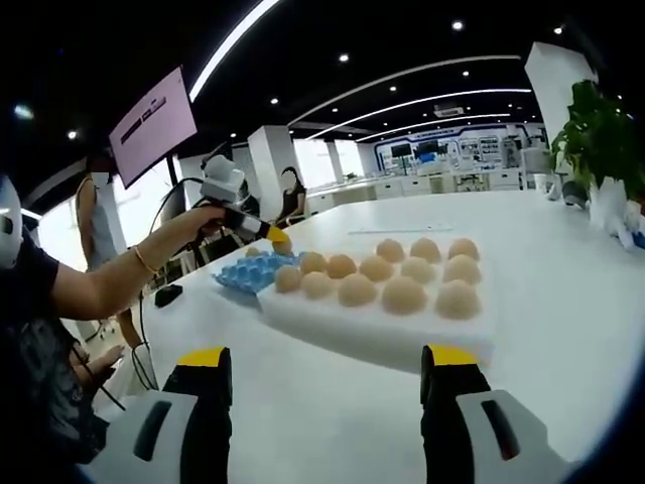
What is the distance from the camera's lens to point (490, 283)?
16.9cm

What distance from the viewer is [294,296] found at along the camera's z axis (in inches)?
10.21

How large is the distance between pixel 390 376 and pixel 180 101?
1.024m

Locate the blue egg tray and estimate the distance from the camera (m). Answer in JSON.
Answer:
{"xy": [245, 273], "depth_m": 0.404}

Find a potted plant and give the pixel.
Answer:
(605,141)

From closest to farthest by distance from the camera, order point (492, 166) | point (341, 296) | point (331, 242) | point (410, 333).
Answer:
point (410, 333), point (341, 296), point (331, 242), point (492, 166)

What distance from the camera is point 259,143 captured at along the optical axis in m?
4.159

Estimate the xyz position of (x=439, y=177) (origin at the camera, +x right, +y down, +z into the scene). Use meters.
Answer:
(1.531, -0.964, 2.454)

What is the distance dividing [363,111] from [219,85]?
3.775 m

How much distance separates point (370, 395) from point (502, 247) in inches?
13.41

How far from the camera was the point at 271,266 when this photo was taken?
1.340 feet

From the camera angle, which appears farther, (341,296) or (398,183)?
(398,183)

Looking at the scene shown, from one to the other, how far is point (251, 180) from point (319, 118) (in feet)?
7.894

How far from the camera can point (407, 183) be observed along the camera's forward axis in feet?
8.450

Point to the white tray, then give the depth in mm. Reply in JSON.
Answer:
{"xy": [353, 325], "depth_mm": 191}

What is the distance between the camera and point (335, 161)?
550.3 cm

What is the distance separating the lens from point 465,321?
14.0cm

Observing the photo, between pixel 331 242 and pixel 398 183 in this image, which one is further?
pixel 398 183

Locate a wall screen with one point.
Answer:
[151, 126]

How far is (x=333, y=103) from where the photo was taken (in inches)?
157.82

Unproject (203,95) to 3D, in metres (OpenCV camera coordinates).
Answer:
(-1.902, -2.394, 2.230)
